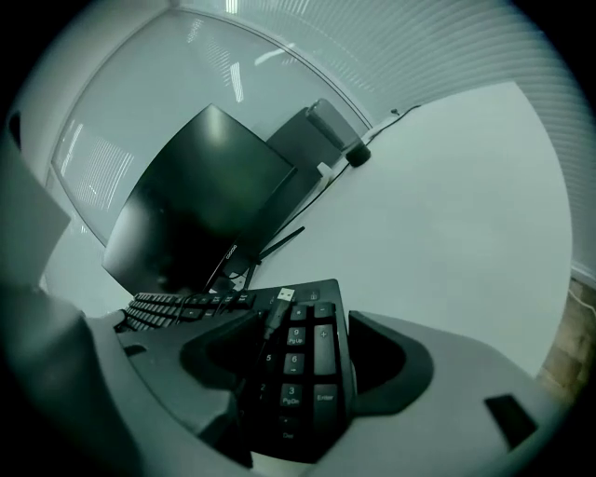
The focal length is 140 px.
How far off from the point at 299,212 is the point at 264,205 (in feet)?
0.39

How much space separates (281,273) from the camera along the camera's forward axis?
317 millimetres

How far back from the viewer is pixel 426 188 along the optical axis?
14.3 centimetres

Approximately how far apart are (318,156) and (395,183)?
378mm

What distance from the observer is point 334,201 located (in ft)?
1.09

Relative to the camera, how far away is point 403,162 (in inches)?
8.24

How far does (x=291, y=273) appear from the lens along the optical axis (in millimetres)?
283

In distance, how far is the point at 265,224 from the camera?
1.656 feet

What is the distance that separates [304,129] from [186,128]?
15.69 inches

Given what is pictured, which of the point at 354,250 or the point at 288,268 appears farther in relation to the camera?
the point at 288,268

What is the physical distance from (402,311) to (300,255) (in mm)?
224

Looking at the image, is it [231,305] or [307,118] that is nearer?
[231,305]

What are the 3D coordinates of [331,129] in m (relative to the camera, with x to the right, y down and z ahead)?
(0.081, -0.285, 0.302)

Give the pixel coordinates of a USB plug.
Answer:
[284, 297]

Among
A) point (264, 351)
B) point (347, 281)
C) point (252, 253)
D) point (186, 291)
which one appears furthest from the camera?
point (252, 253)

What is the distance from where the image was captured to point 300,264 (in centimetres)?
28.1

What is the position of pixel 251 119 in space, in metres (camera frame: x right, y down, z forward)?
(-0.183, -0.465, 0.431)

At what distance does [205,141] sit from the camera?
0.31m
